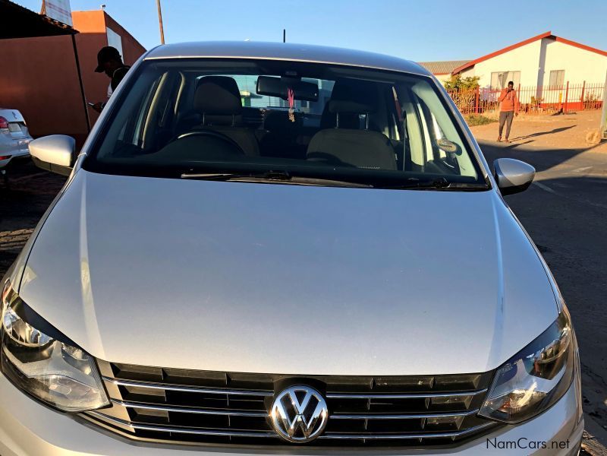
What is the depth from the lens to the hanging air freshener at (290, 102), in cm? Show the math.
Edge pixels: (290, 87), (291, 122)
True size across the view ≈ 20.3 cm
Apparent size = √((291 − 290)² + (122 − 87)²) = 35 px
Focal length ≈ 530 px
Depth = focal length × true size / apparent size = 530 × 20.3 / 35 = 307.4 cm
